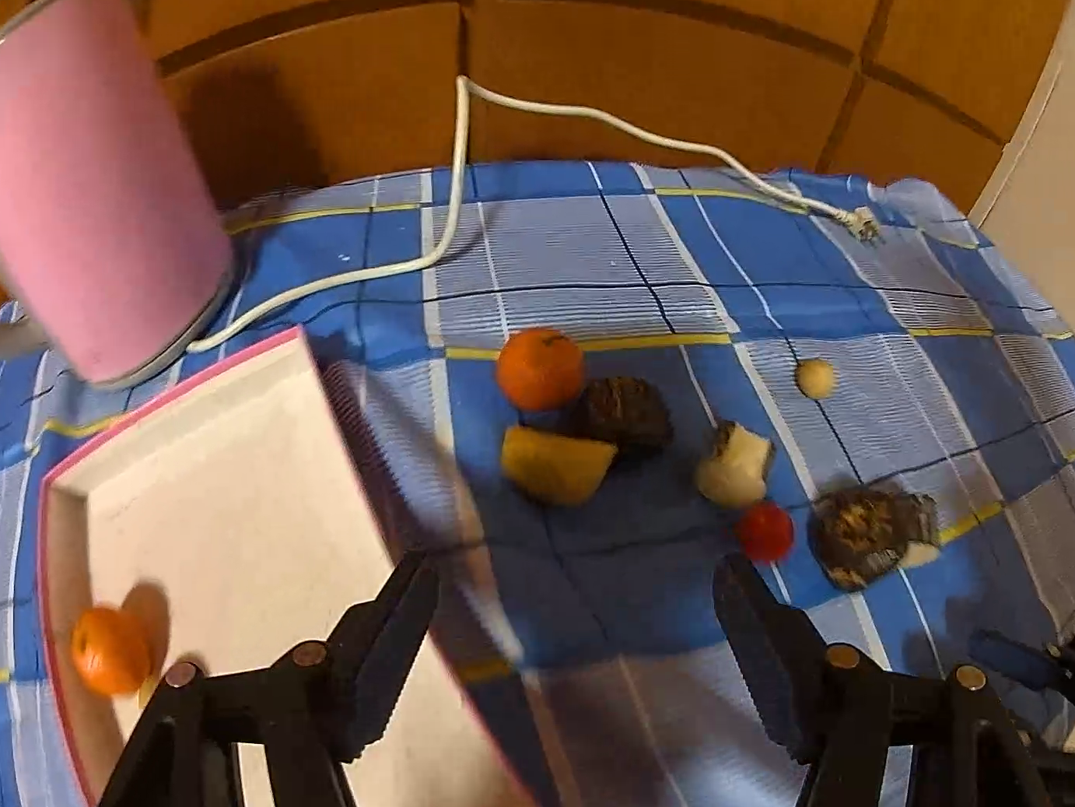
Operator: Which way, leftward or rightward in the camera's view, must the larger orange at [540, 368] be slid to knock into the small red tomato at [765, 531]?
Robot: rightward
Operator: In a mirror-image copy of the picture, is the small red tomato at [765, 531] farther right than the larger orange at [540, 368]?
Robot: no
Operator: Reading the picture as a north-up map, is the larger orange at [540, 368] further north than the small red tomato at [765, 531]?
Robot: yes
